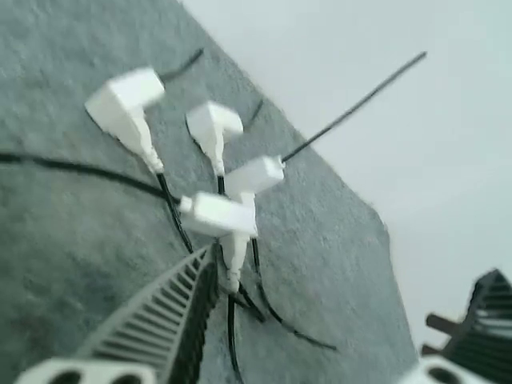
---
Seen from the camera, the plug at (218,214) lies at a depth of 9.8 inches.
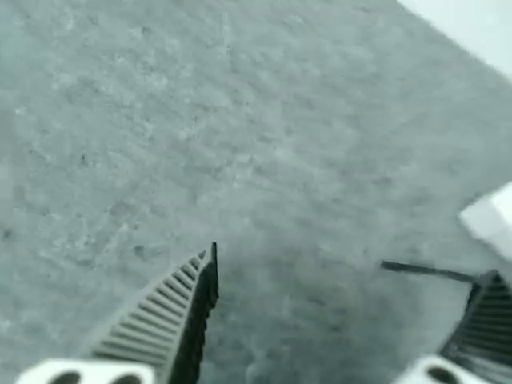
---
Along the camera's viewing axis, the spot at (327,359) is 6.3 inches out.
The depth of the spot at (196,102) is 8.4 inches.
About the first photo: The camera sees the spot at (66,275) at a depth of 6.8 inches.
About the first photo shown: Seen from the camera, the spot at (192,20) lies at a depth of 15.8 inches.
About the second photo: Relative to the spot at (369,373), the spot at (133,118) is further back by 1.3 inches.
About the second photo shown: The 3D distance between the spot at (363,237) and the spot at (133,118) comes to 5.5 inches.
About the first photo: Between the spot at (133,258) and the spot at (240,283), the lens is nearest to the spot at (133,258).
